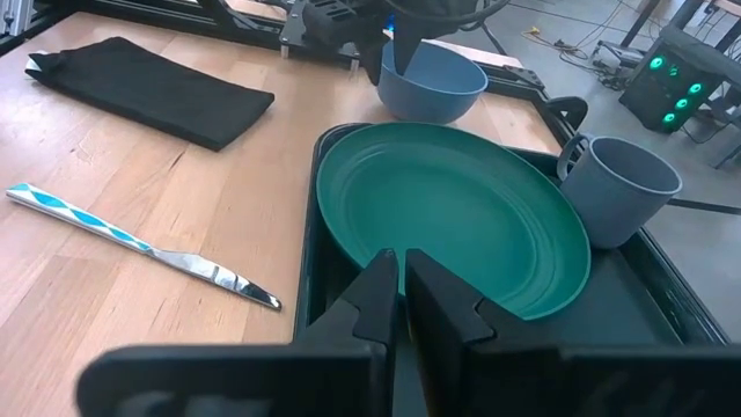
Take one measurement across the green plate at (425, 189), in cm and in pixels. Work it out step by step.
Physical size ≈ 24.9 cm
Opposite edges: (319, 168), (589, 256)
Apparent size = √((589 - 319)² + (256 - 168)²) = 284 px
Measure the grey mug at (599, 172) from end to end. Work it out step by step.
Physical size ≈ 11.6 cm
Opposite edges: (569, 140), (645, 220)
Apparent size = √((645 - 569)² + (220 - 140)²) = 110 px
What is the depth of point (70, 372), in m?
0.21
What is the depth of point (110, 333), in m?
0.23
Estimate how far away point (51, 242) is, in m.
0.27
